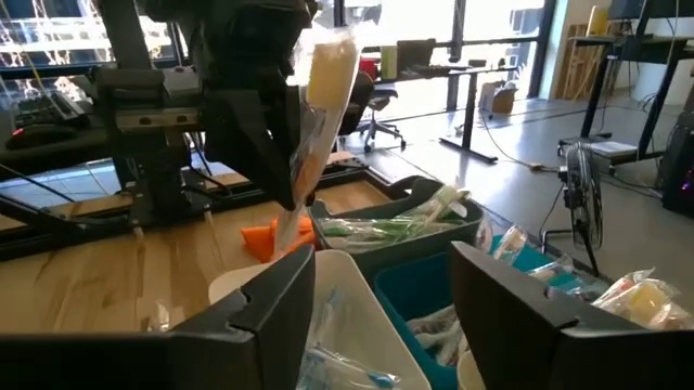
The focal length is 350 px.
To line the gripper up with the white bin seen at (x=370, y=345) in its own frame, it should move 3 millimetres to the right and 176 millimetres down.
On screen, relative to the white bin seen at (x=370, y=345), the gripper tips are higher.
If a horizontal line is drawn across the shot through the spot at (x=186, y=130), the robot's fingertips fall below it.
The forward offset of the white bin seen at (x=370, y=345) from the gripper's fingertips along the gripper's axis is 145 millimetres.
